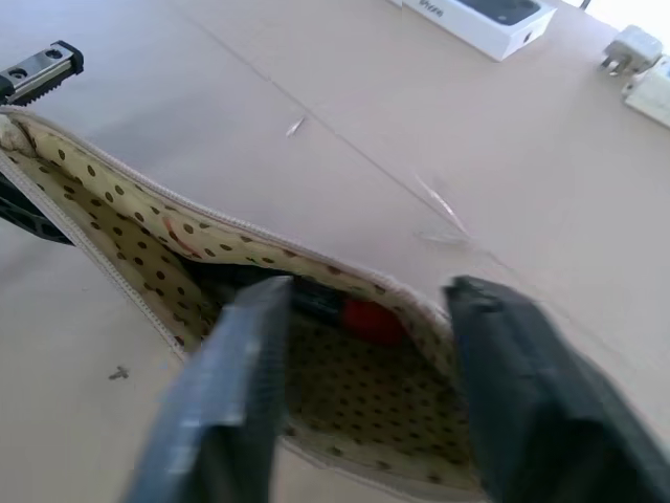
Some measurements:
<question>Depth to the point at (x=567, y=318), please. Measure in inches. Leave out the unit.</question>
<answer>9.9</answer>
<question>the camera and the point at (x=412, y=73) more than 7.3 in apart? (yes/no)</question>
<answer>Yes.</answer>
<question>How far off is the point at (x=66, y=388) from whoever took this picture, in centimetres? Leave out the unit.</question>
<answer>19.3</answer>
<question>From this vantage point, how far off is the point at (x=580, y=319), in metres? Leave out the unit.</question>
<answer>0.252</answer>
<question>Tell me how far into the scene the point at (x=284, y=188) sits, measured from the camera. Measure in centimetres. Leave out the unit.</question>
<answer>27.8</answer>
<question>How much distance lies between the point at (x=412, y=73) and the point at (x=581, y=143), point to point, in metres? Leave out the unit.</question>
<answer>0.157</answer>
